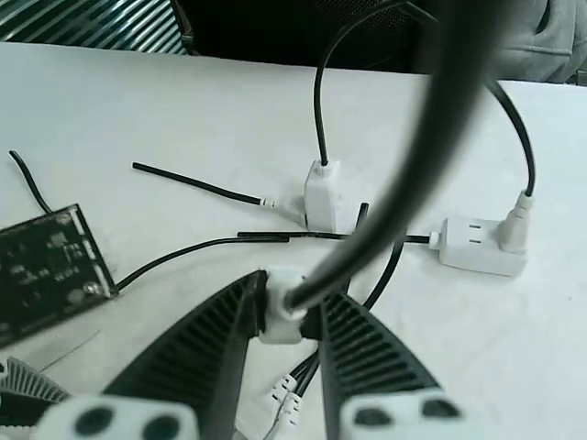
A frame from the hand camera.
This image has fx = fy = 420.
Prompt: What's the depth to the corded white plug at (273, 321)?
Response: 12.4 centimetres

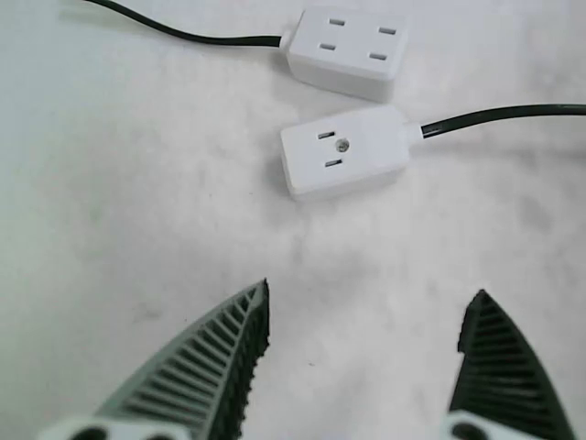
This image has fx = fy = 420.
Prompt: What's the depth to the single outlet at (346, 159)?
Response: 15.1 centimetres

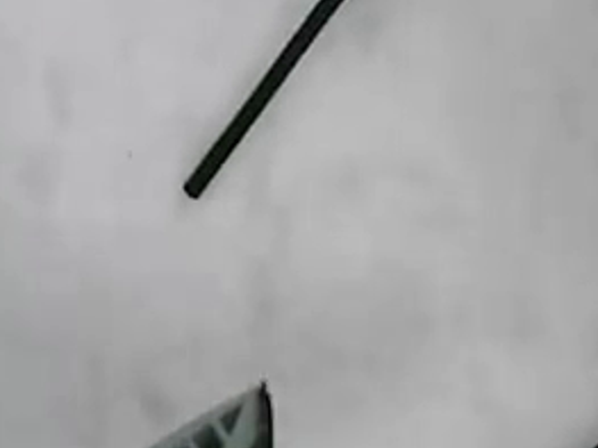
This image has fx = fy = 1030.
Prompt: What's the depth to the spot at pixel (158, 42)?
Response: 16.6 centimetres

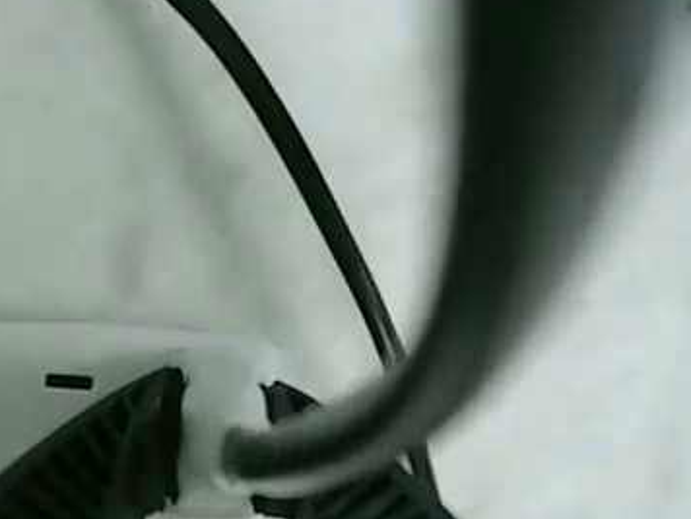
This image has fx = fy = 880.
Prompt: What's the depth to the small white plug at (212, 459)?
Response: 11.9 centimetres

